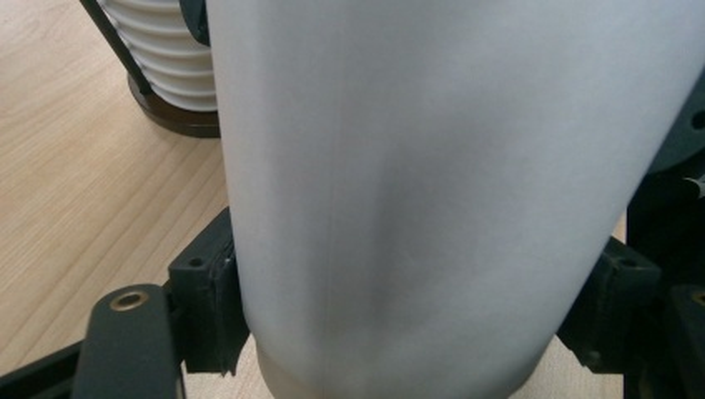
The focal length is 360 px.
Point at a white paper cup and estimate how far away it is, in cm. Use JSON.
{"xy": [431, 192], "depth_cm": 4.6}
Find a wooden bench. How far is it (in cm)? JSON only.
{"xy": [83, 206], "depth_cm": 19.0}
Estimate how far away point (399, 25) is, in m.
0.037
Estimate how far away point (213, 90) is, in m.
0.201
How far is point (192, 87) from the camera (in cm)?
19.6
